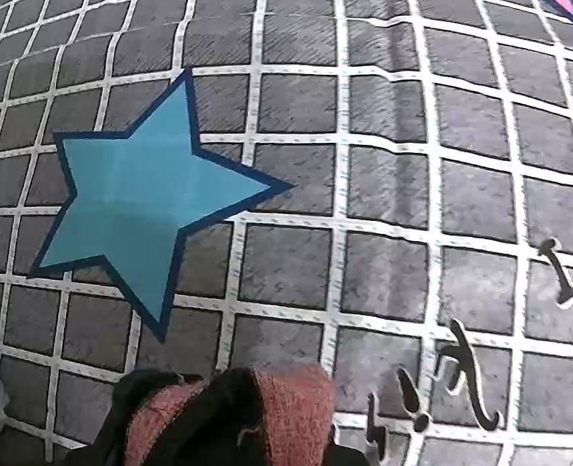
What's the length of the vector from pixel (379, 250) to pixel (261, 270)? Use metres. 0.050
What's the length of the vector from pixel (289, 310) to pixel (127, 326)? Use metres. 0.074
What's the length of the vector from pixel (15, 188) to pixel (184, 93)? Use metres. 0.112
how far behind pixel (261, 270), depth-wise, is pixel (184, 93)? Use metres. 0.029
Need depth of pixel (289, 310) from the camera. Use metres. 0.164
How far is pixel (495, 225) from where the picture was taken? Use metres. 0.164
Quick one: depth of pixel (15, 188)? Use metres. 0.201
